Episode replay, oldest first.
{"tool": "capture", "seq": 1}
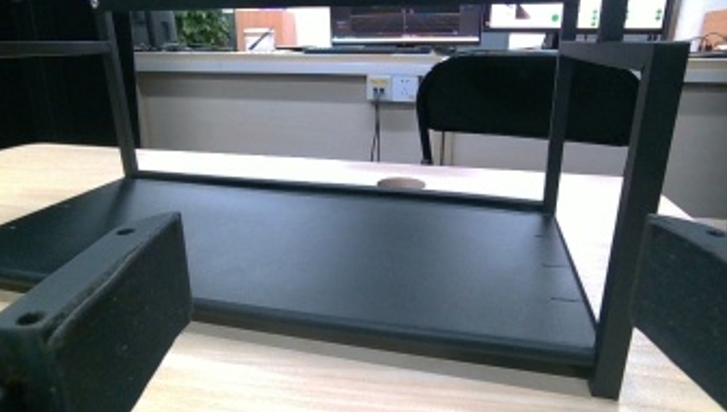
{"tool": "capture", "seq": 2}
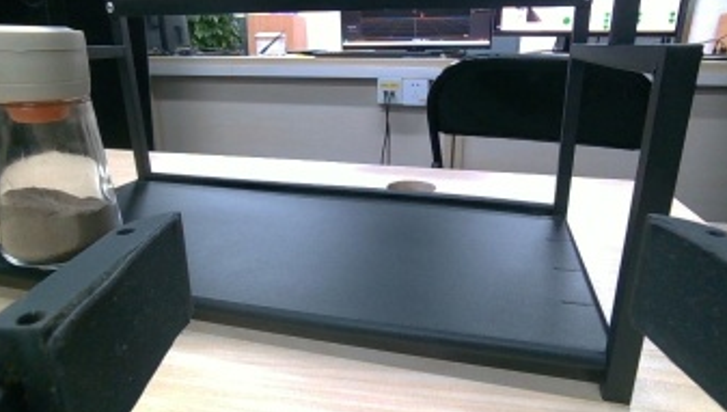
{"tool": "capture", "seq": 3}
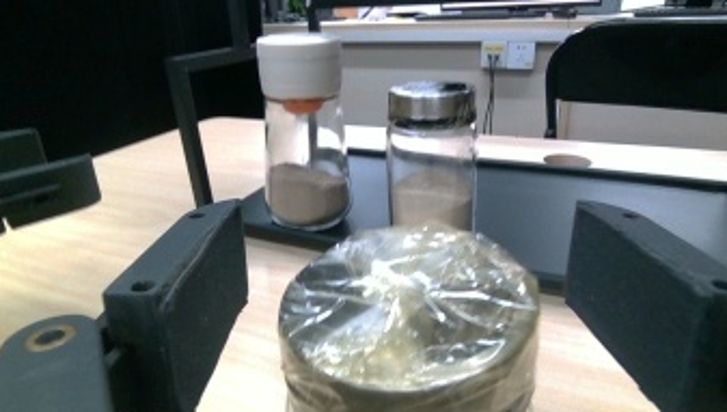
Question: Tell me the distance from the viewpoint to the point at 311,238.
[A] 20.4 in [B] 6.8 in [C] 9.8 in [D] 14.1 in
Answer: [D] 14.1 in

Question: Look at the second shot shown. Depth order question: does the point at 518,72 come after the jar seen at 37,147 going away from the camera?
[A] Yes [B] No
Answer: [A] Yes

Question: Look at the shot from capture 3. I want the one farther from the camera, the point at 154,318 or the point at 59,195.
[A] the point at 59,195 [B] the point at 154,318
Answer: [A] the point at 59,195

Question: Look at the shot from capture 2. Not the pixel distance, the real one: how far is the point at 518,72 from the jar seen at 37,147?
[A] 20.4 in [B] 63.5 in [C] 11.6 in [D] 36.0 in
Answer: [D] 36.0 in

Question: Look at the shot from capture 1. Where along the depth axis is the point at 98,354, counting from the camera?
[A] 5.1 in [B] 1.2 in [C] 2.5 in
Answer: [C] 2.5 in

